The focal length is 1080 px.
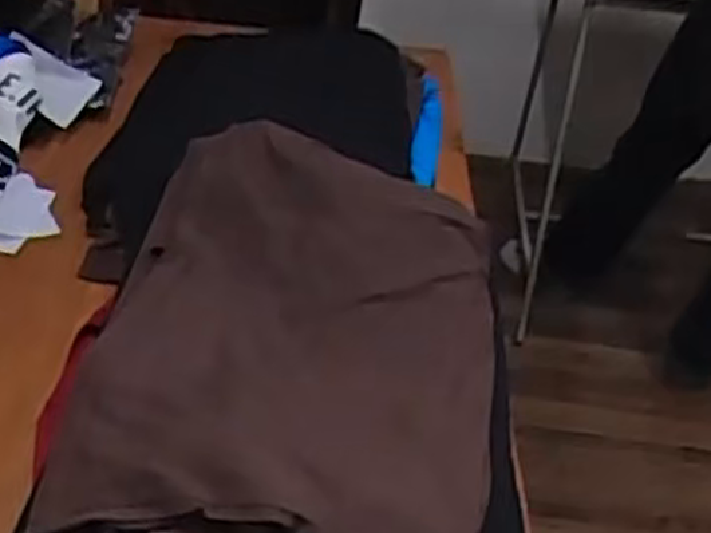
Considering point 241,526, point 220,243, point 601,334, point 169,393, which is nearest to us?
point 241,526

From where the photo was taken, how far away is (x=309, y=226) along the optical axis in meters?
1.043

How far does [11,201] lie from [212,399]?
0.503 m

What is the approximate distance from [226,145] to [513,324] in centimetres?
157.7

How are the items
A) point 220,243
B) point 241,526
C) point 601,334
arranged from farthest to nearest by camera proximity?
1. point 601,334
2. point 220,243
3. point 241,526

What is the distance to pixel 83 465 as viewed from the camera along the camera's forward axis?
2.604ft

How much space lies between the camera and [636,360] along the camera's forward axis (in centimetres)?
250.7

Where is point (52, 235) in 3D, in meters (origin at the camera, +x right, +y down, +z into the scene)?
(-0.342, -0.035, 1.187)

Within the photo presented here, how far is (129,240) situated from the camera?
1148 millimetres

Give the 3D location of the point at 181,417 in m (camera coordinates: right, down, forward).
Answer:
(-0.131, 0.114, 0.801)

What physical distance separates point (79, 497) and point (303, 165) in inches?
16.83

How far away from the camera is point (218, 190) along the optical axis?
40.74 inches

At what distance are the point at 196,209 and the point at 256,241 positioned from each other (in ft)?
0.216

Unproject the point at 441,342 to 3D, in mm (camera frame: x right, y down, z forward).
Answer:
(77, 69, 1003)

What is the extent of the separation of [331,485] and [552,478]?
55.68 inches

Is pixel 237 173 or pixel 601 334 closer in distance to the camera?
pixel 237 173

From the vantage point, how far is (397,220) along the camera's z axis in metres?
1.084

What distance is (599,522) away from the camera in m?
2.063

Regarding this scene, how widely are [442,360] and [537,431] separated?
4.240ft

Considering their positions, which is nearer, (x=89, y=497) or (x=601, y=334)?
(x=89, y=497)

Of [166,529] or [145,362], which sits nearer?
[166,529]

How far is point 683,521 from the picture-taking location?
2.128 m

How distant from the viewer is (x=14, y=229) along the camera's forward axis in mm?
1173
